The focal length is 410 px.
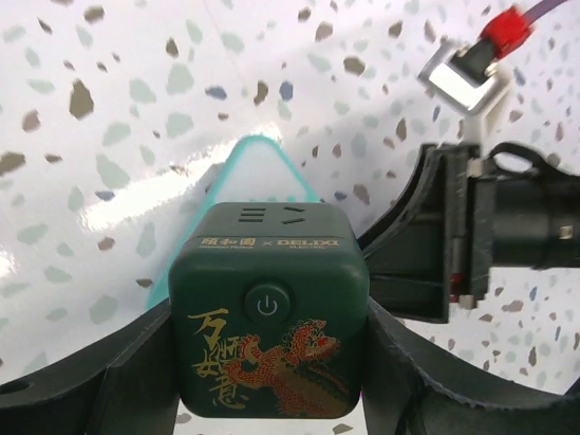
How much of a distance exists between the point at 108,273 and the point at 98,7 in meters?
0.177

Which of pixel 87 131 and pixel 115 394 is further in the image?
pixel 87 131

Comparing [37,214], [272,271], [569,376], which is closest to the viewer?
[272,271]

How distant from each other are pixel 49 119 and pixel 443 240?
0.253m

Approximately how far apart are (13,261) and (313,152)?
0.221 m

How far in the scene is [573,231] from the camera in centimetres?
22.5

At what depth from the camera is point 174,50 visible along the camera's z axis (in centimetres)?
29.8

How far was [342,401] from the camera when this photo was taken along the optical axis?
0.119m

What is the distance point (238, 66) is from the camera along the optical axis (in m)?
0.316

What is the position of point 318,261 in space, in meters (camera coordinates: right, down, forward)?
(0.008, 0.012, 0.111)

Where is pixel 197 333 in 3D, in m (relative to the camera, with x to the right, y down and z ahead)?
(-0.026, 0.032, 0.114)

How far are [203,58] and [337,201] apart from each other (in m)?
0.150

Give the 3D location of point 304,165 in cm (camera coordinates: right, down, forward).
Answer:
(1.2, -4.1, 33.2)

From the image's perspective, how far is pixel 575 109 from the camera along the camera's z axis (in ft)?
1.569

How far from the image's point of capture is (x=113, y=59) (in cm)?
28.1

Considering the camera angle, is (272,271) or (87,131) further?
(87,131)

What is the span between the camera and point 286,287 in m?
0.110

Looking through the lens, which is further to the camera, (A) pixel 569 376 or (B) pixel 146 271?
(A) pixel 569 376

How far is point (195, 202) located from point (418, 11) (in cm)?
28.2

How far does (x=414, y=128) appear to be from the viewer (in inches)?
14.96

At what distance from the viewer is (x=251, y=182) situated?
12.32 inches

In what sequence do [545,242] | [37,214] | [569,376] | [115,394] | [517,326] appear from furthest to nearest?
[569,376] > [517,326] > [37,214] > [545,242] > [115,394]

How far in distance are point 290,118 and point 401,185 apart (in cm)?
11.8
